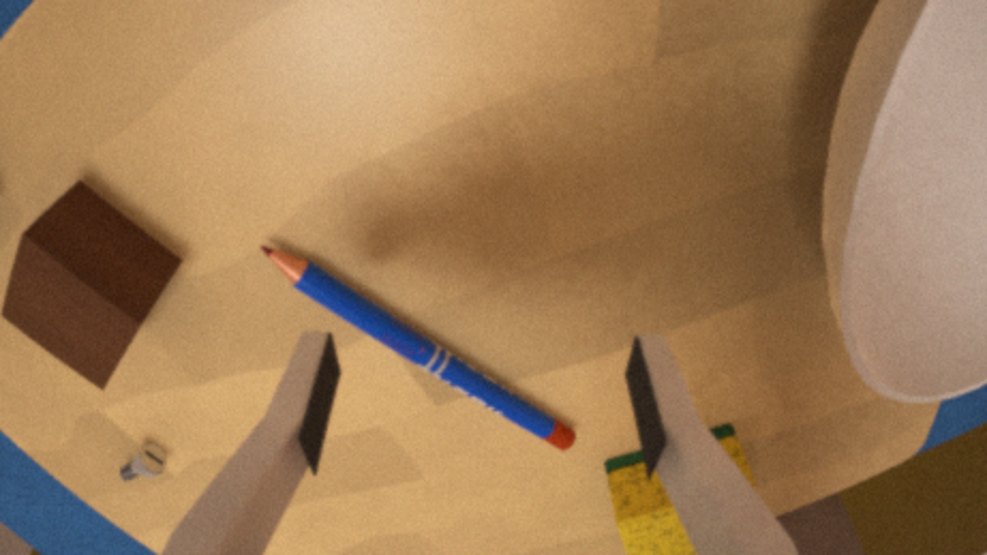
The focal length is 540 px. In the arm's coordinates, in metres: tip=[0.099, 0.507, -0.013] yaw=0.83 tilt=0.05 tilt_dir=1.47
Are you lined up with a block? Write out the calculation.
Block: at (86, 281)
Spot straight below the gripper: (479, 257)
Error right in the image: about -0.106 m
Error up in the image: about 0.017 m, after correcting for the viewing angle (in raw pixels, the point is below the landing spot)
Image right, in the arm's axes = (cos(yaw), sin(yaw)) = (cos(0.83), sin(0.83)) = (0.675, 0.738)
Image up, in the arm's axes = (-sin(yaw), cos(yaw)) = (-0.738, 0.675)
Move = error right * image right + error up * image up = -0.106 * (0.675, 0.738) + 0.017 * (-0.738, 0.675) = (-0.084, -0.067) m
Target = tip + move = (0.099, 0.507) + (-0.084, -0.067) = (0.015, 0.440) m
Distance to move = sqrt((-0.084)^2 + (-0.067)^2) = 0.107 m
Lined up (within 0.02 m)? 0.107 >= 0.02, so no
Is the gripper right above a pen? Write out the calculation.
Pen: at (418, 348)
Spot straight below the gripper: (479, 257)
Error right in the image: about -0.019 m
Error up in the image: about -0.027 m
Image right, in the arm's axes = (cos(yaw), sin(yaw)) = (cos(0.83), sin(0.83)) = (0.675, 0.738)
Image up, in the arm's axes = (-sin(yaw), cos(yaw)) = (-0.738, 0.675)
Move = error right * image right + error up * image up = -0.019 * (0.675, 0.738) + (-0.027) * (-0.738, 0.675) = (0.007, -0.032) m
Target = tip + move = (0.099, 0.507) + (0.007, -0.032) = (0.106, 0.475) m
Distance to move = sqrt(0.007^2 + (-0.032)^2) = 0.033 m
Lined up (within 0.02 m)? 0.033 >= 0.02, so no
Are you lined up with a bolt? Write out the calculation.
Bolt: at (144, 461)
Spot straight below the gripper: (479, 257)
Error right in the image: about -0.149 m
Error up in the image: about -0.094 m
Image right, in the arm's axes = (cos(yaw), sin(yaw)) = (cos(0.83), sin(0.83)) = (0.675, 0.738)
Image up, in the arm's axes = (-sin(yaw), cos(yaw)) = (-0.738, 0.675)
Move = error right * image right + error up * image up = -0.149 * (0.675, 0.738) + (-0.094) * (-0.738, 0.675) = (-0.031, -0.173) m
Target = tip + move = (0.099, 0.507) + (-0.031, -0.173) = (0.068, 0.334) m
Distance to move = sqrt((-0.031)^2 + (-0.173)^2) = 0.176 m
Lined up (within 0.02 m)? 0.176 >= 0.02, so no
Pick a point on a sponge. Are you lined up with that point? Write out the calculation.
Sponge: at (656, 517)
Spot straight below the gripper: (479, 257)
Error right in the image: about 0.068 m
Error up in the image: about -0.098 m
Image right, in the arm's axes = (cos(yaw), sin(yaw)) = (cos(0.83), sin(0.83)) = (0.675, 0.738)
Image up, in the arm's axes = (-sin(yaw), cos(yaw)) = (-0.738, 0.675)
Move = error right * image right + error up * image up = 0.068 * (0.675, 0.738) + (-0.098) * (-0.738, 0.675) = (0.118, -0.016) m
Target = tip + move = (0.099, 0.507) + (0.118, -0.016) = (0.217, 0.491) m
Distance to move = sqrt(0.118^2 + (-0.016)^2) = 0.119 m
Lined up (within 0.02 m)? 0.119 >= 0.02, so no
